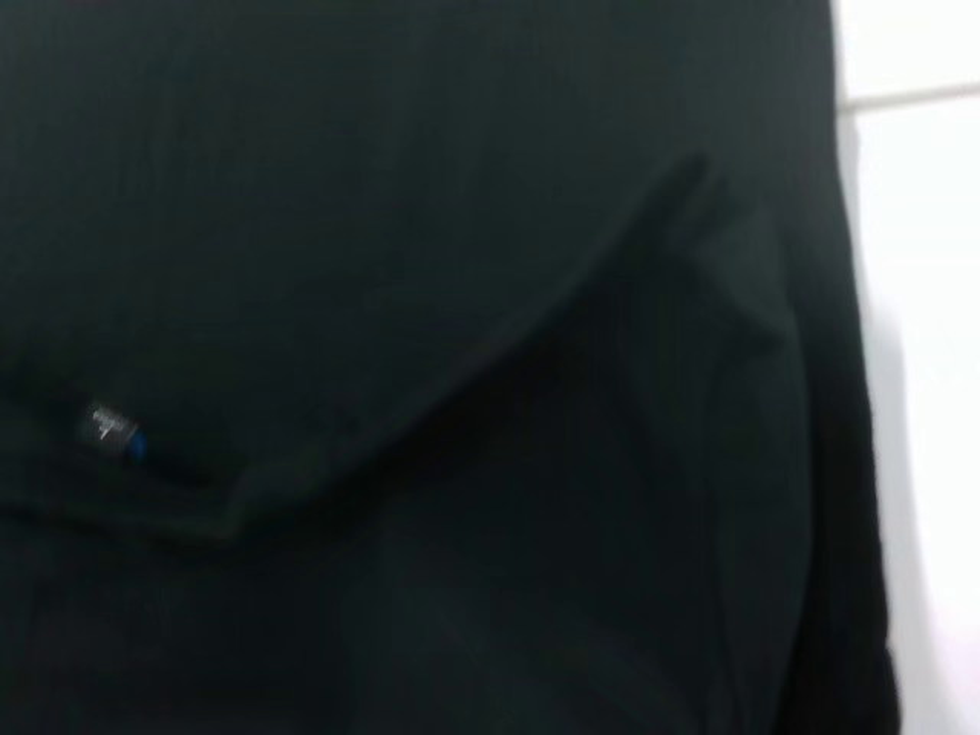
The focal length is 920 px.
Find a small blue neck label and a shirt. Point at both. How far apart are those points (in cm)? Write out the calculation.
Small blue neck label: at (112, 431), depth: about 32.3 cm
Shirt: at (461, 231), depth: about 32.3 cm
Offset across the image: about 13.9 cm
Depth offset = 32.3 - 32.3 = 0.0 cm
Distance = sqrt(offset across the image^2 + depth offset^2) = sqrt(13.9^2 + 0.0^2) = 13.9 cm
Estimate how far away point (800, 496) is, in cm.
26.2
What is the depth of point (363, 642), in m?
0.278
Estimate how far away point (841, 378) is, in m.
0.272
